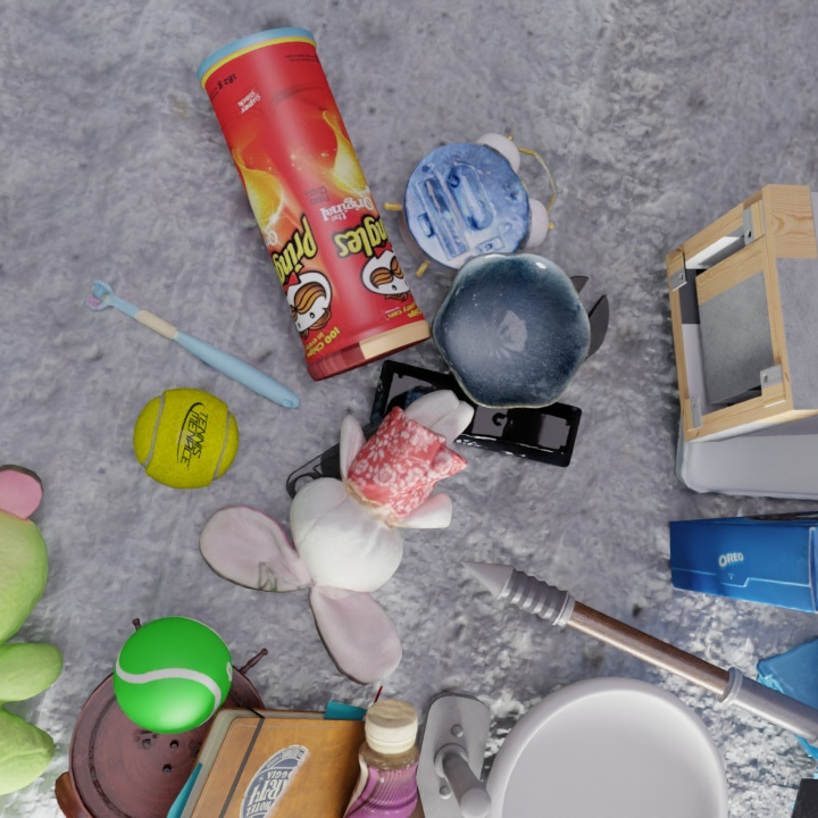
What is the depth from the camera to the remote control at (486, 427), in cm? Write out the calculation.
Edge pixels: (375, 391), (577, 436)
True size across the view ~ 14.5 cm
Size in pixels = sqrt((577 - 375)**2 + (436 - 391)**2) = 207 px
Focal length ~ 1040 px
Depth = focal length * true size / size in pixels = 1040 * 14.5 / 207 = 72.9 cm
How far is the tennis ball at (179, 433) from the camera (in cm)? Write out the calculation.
Edge pixels: (132, 439), (239, 439)
True size across the view ~ 6.8 cm
Size in pixels = 239 - 132 = 107 px
Depth = focal length * true size / size in pixels = 1040 * 6.8 / 107 = 66.1 cm
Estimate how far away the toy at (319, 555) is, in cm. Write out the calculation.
Edge pixels: (472, 407), (311, 609)
True size across the view ~ 16.9 cm
Size in pixels = sqrt((472 - 311)**2 + (609 - 407)**2) = 258 px
Depth = focal length * true size / size in pixels = 1040 * 16.9 / 258 = 68.1 cm
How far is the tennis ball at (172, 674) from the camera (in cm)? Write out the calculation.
Edge pixels: (113, 674), (233, 673)
True size across the view ~ 6.9 cm
Size in pixels = sqrt((233 - 113)**2 + (674 - 673)**2) = 120 px
Depth = focal length * true size / size in pixels = 1040 * 6.9 / 120 = 59.8 cm
